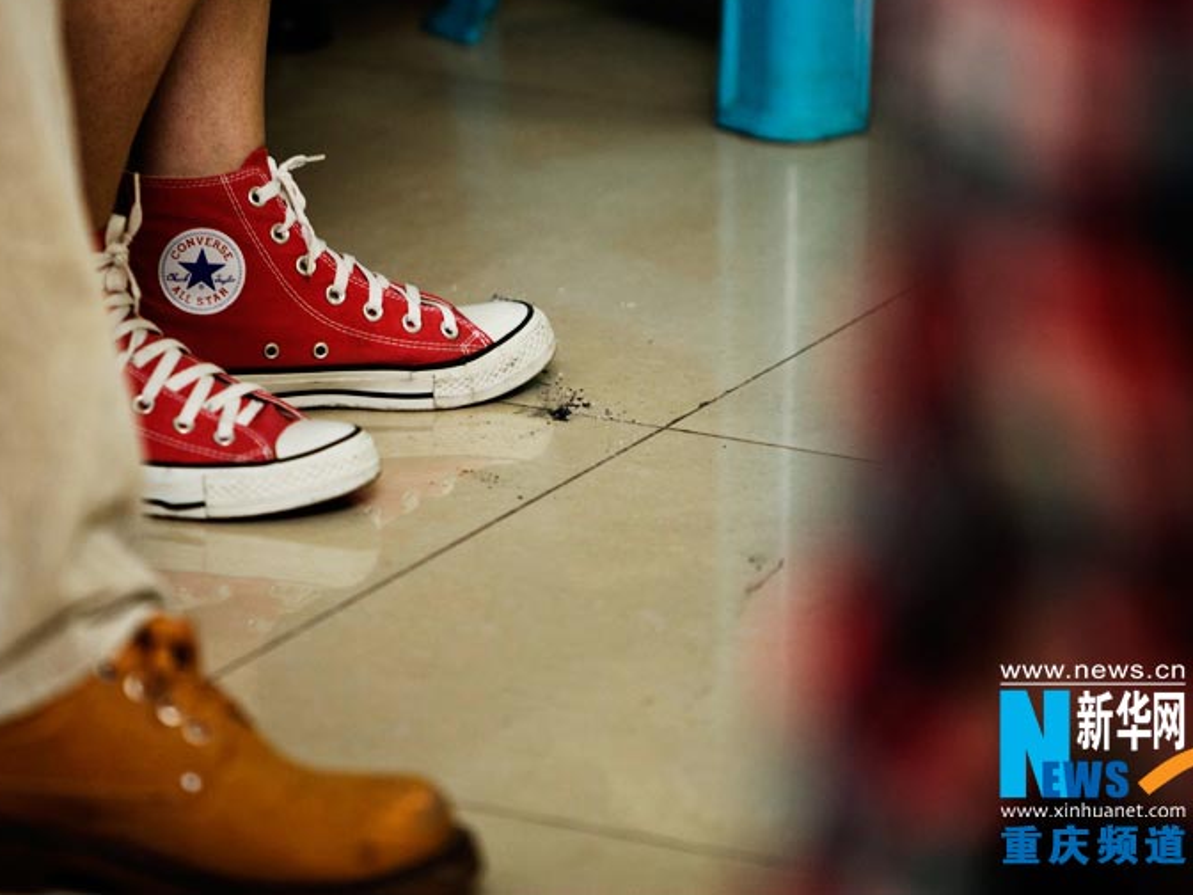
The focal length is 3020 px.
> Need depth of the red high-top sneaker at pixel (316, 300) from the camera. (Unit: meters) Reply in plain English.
Relative to the camera, the red high-top sneaker at pixel (316, 300) sits at a depth of 1.65 m.
